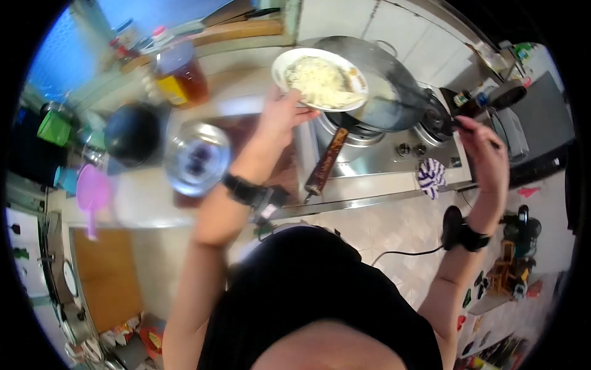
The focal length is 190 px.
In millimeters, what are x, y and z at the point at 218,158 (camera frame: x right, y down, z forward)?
(-223, -83, 520)

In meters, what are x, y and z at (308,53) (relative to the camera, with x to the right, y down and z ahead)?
(0.034, -0.311, 0.356)

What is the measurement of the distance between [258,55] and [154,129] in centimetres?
51.3

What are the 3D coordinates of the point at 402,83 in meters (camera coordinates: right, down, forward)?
(0.375, -0.360, 0.501)

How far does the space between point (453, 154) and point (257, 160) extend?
0.91 m

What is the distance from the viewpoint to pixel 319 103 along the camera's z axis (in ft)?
1.05

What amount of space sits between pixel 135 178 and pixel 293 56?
0.57 meters

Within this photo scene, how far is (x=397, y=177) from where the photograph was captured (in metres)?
0.59

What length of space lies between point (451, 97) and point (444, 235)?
1.26 m

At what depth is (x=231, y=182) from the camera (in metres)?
0.27

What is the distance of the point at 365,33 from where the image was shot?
18.71 inches

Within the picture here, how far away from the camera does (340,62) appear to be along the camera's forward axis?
0.36 m

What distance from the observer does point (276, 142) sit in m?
0.27

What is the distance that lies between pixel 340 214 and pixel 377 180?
0.85 m

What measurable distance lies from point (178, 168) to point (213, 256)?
0.38m

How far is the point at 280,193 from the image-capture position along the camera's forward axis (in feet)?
1.70

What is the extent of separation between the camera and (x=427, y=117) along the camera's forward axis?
62.7 cm

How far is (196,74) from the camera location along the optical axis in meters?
0.47
